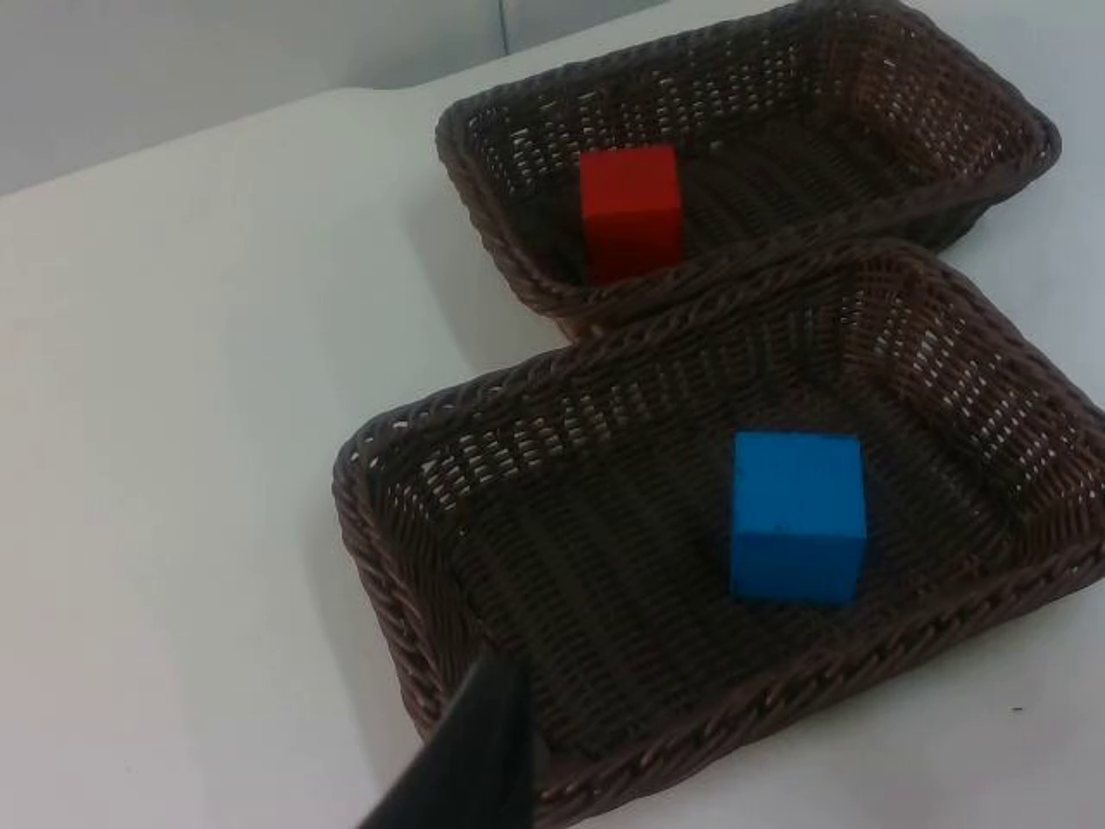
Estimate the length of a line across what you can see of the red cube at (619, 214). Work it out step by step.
True size ≈ 4.9 cm
Endpoints: (582, 219), (682, 208)
Apparent size = √((682 − 582)² + (219 − 208)²) = 101 px
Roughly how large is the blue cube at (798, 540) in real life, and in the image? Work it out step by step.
True size ≈ 6.8 cm
Endpoints: (797, 600), (802, 434)
Apparent size = √((802 − 797)² + (600 − 434)²) = 166 px
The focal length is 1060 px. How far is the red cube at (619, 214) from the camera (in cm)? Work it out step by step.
Depth = focal length × true size ÷ apparent size = 1060 × 4.9 ÷ 101 = 51.4 cm
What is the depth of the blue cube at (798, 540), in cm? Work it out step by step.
Depth = focal length × true size ÷ apparent size = 1060 × 6.8 ÷ 166 = 43.4 cm
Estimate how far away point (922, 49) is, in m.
0.604
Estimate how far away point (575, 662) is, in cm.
42.8
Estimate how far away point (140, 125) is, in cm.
69.6
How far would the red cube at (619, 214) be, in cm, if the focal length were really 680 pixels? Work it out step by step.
Depth = focal length × true size ÷ apparent size = 680 × 4.9 ÷ 101 = 33.0 cm
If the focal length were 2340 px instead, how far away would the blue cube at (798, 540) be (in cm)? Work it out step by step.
Depth = focal length × true size ÷ apparent size = 2340 × 6.8 ÷ 166 = 95.9 cm
